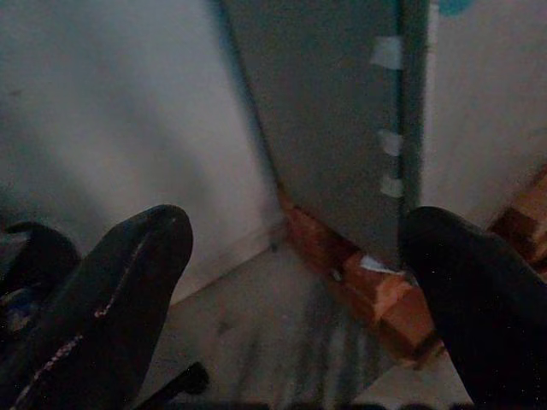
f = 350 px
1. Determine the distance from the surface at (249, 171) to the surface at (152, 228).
84.4 centimeters.
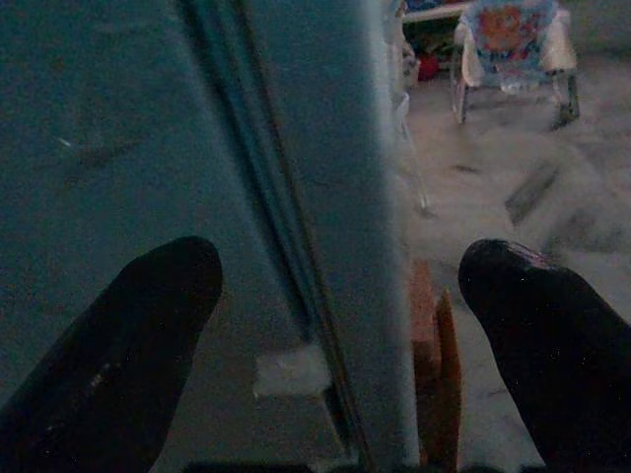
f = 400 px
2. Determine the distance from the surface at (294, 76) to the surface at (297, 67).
0.2 centimeters.
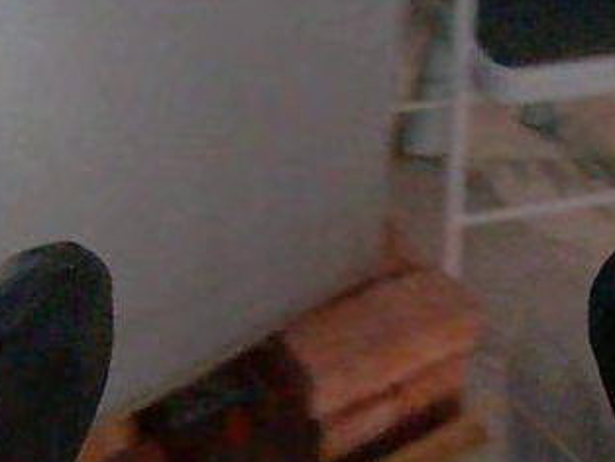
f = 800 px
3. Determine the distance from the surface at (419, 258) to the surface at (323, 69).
31.5 centimeters.
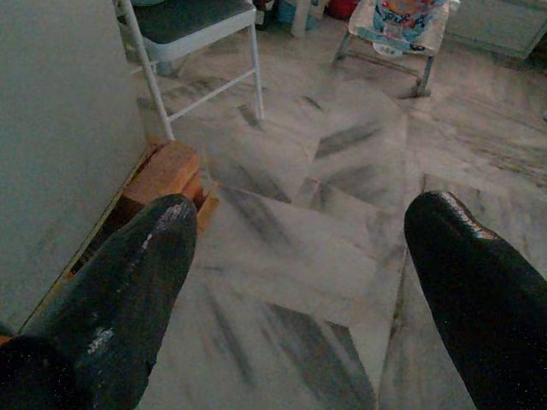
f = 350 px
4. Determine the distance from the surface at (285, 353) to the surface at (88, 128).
59.6 centimeters.
